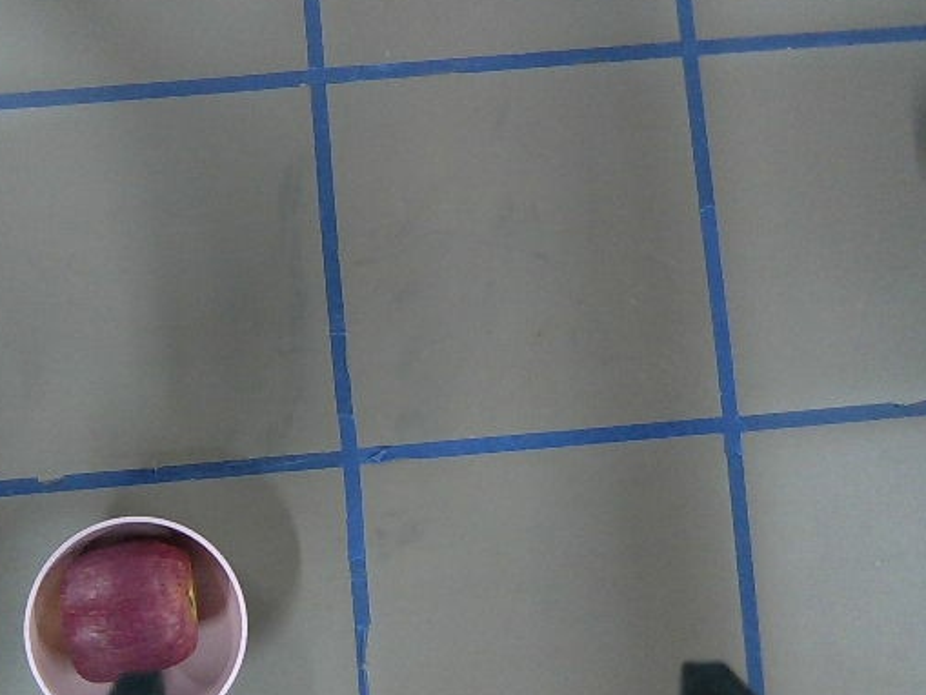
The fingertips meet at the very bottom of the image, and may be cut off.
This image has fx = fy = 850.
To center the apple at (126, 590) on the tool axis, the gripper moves 0.136 meters left and 0.083 meters down.
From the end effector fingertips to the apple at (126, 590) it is 0.324 meters.
